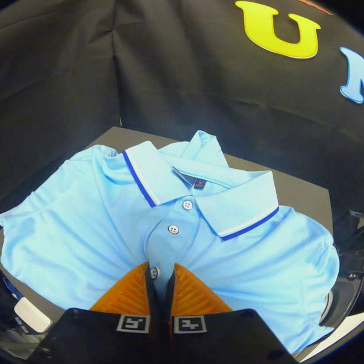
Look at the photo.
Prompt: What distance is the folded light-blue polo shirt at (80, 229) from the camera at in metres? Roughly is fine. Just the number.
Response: 0.18

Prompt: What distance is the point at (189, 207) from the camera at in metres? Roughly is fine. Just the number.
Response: 0.20

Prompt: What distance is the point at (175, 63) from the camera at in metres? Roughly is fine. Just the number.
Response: 0.57

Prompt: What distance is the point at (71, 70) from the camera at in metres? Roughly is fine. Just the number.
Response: 0.46

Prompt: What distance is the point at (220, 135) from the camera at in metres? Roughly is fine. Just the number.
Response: 0.75

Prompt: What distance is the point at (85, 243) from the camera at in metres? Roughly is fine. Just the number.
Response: 0.17

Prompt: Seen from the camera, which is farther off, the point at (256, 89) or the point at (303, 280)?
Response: point at (256, 89)

